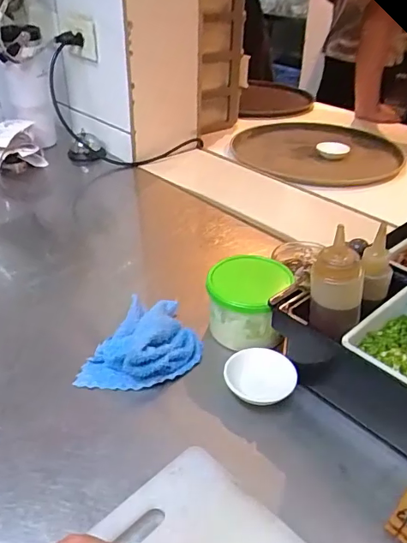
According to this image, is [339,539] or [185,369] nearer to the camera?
[339,539]

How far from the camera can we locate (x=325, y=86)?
2.390 metres

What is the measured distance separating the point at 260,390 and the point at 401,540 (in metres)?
0.174

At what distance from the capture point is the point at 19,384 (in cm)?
52.0

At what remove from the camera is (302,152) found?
3.761 feet

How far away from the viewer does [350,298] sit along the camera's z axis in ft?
1.466

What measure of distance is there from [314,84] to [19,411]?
240.0cm

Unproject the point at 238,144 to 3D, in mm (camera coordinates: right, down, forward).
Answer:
(84, -304, 1157)

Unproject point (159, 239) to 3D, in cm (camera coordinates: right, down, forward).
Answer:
(-9.8, -7.2, 108.3)

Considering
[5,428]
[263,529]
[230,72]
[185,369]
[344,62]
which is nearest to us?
[263,529]

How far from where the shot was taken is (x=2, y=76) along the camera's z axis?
100.4cm

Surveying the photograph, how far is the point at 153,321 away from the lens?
54.6 cm

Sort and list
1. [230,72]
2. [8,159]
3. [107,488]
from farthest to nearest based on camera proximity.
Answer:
[230,72]
[8,159]
[107,488]

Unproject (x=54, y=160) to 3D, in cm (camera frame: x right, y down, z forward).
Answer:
(-33.9, -25.2, 109.3)

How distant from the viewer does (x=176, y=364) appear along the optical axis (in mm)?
530

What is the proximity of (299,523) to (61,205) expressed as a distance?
95.4 centimetres

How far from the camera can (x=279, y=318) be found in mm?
512

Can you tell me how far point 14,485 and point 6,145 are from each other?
733 mm

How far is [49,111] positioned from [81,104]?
8.5 centimetres

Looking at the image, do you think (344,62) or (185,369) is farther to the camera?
(344,62)

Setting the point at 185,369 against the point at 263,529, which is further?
the point at 185,369

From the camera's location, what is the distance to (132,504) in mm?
393

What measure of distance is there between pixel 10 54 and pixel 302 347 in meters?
0.843
